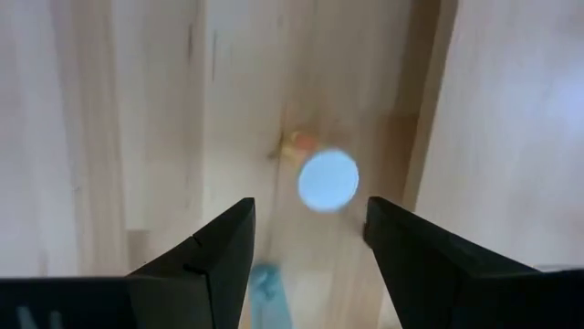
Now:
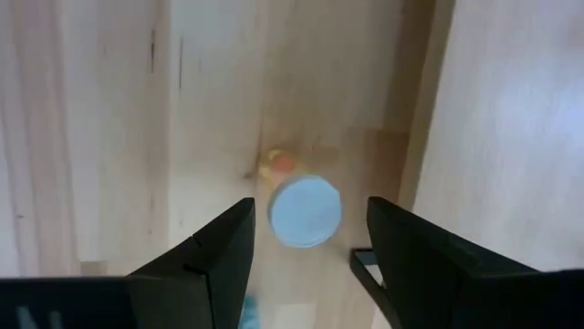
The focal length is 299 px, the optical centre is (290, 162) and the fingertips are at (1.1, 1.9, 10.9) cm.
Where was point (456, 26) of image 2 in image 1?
[459, 26]
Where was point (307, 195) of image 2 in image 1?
[327, 169]
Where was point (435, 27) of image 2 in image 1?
[441, 23]
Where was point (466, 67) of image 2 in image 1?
[469, 58]
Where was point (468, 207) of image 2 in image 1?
[470, 184]
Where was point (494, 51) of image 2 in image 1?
[495, 44]
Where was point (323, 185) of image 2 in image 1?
[342, 159]
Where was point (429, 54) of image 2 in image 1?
[435, 45]
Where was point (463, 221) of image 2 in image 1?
[465, 198]
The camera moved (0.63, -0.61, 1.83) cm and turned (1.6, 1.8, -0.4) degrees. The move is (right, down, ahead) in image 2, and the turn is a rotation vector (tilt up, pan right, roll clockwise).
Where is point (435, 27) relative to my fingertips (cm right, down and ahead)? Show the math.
Same point in image 1: (441, 23)
Lens distortion: small
Corrected for the turn = (441, 23) rotated by (-1.6, -1.8, 0.4) degrees = (429, 36)
Disparity in y = 36 - 27 = 9 px, too small to triangulate
Depth by eye ≈ 12.4 cm
Right of the camera = (x - centre x) · depth / focal length = (435 - 290) · 12.4 / 299 = 6.0 cm
Down from the camera = (y - centre y) · depth / focal length = (27 - 162) · 12.4 / 299 = -5.6 cm
Offset = (right, down, depth) - fingertips = (6.0, -5.6, 12.4) - (1.1, 1.9, 10.9) = (4.9, -7.5, 1.5) cm
Would closing now pinch that exact spot? no
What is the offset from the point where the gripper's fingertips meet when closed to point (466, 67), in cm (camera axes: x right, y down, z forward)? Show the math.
Same point in image 1: (469, 58)
Lens distortion: small
Corrected for the turn = (469, 58) rotated by (-1.6, -1.8, 0.4) degrees = (456, 70)
Disparity in x = 456 - 466 = -10 px
Pixels from centre = 456 - 290 = 166 px
Depth = (focal length · move right - pixels from centre · move ahead) / disparity = (299 · 0.63 - 166 · 1.83) / (-10) = (188.37 - 303.78) / (-10) = -115.41 / (-10) = 11.5 cm
Right of the camera ≈ 6.9 cm
Down from the camera ≈ -3.7 cm
Offset = (right, down, depth) - fingertips = (6.9, -3.7, 11.5) - (1.1, 1.9, 10.9) = (5.8, -5.6, 0.6) cm
Would closing now pinch that exact spot? no
